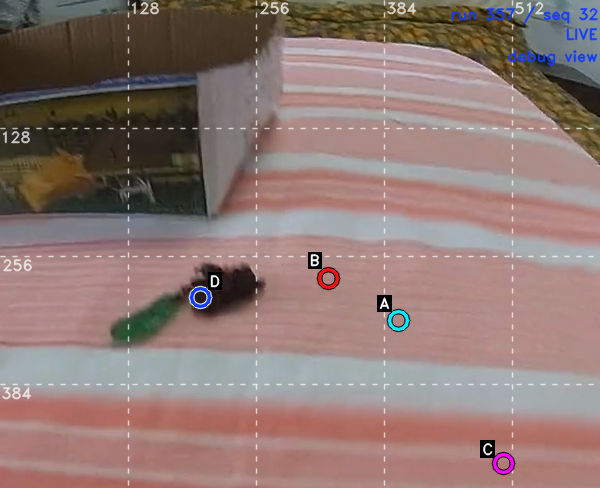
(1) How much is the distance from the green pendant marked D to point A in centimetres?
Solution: 8.9 cm
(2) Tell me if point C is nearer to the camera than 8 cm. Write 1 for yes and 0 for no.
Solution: 0
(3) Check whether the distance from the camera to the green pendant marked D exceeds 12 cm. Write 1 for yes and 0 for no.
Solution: 1
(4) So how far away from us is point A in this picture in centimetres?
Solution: 23.0 cm
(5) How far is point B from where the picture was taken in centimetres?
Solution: 25.4 cm
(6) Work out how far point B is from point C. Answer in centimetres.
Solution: 12.2 cm
